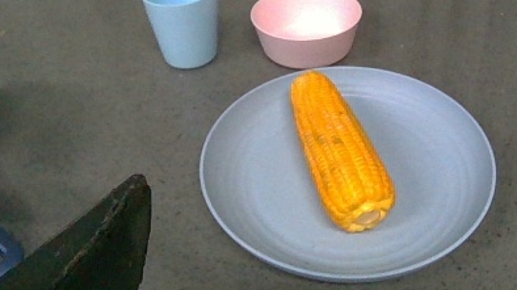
Input: How wide is the corn where the fingers would close on it, in inches? No need to be exact. Format: JSON
Output: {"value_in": 2}
